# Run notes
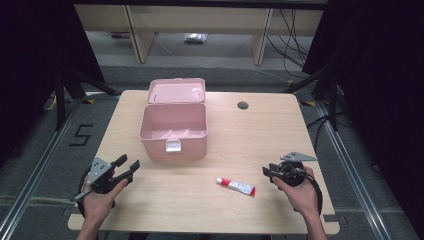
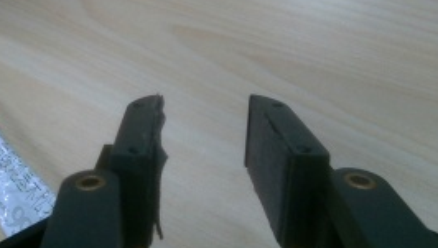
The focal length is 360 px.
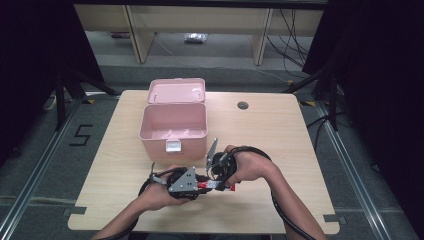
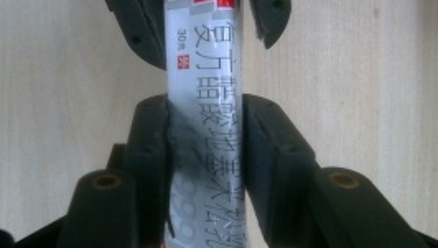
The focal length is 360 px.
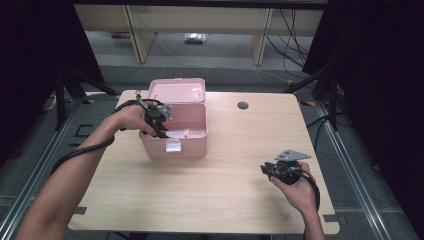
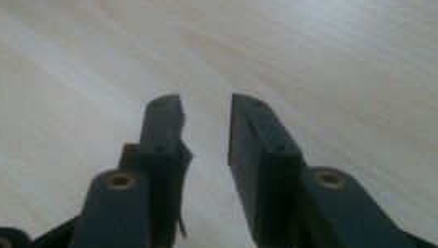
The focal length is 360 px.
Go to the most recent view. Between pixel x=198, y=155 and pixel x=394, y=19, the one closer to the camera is pixel x=198, y=155.
